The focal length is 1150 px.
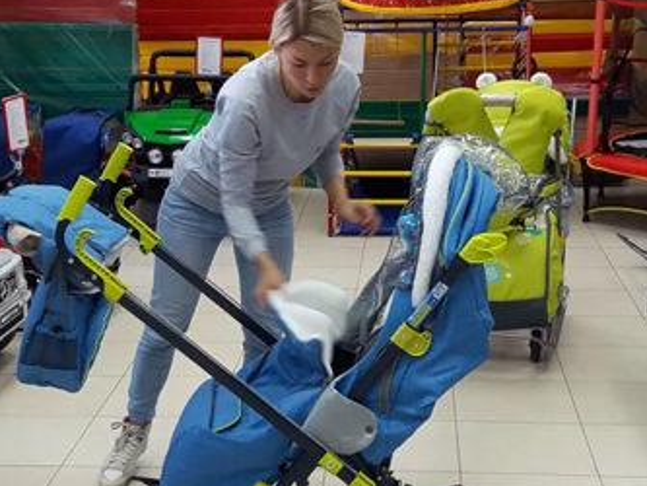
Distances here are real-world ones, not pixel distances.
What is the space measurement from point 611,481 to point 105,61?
17.1 feet

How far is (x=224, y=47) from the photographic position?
8.10 metres

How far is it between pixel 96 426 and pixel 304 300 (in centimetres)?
160

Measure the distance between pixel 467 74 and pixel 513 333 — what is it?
2.78 metres

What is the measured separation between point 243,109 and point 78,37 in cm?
513

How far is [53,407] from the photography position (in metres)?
4.70

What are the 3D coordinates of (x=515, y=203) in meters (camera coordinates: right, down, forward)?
(0.65, -0.13, 3.90)

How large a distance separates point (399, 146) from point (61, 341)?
13.9 ft

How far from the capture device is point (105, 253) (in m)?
3.26

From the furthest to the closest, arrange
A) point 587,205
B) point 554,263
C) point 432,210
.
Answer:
point 587,205
point 554,263
point 432,210

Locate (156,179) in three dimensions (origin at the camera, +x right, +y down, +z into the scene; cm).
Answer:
(-104, -39, 715)

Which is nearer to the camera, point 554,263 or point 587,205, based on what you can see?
point 554,263

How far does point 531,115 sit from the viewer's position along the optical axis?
5064 millimetres

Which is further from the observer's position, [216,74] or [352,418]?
[216,74]

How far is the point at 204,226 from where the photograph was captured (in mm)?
3640

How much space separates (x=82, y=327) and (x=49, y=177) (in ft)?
13.4

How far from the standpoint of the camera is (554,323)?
5.11 m

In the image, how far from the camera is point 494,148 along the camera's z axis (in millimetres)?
3710

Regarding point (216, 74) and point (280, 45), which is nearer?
point (280, 45)

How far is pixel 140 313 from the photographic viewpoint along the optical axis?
10.1 feet

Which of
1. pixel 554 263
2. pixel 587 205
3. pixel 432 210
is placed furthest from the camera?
pixel 587 205

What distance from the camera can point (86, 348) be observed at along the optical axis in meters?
3.23

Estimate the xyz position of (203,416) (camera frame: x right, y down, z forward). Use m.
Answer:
(-0.34, 0.49, 3.21)
